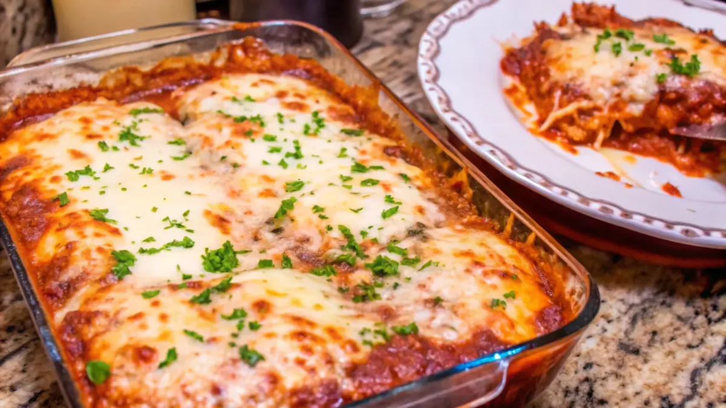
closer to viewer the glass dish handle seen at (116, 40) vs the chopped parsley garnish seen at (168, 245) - the chopped parsley garnish
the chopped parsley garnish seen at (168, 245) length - 2.7 cm
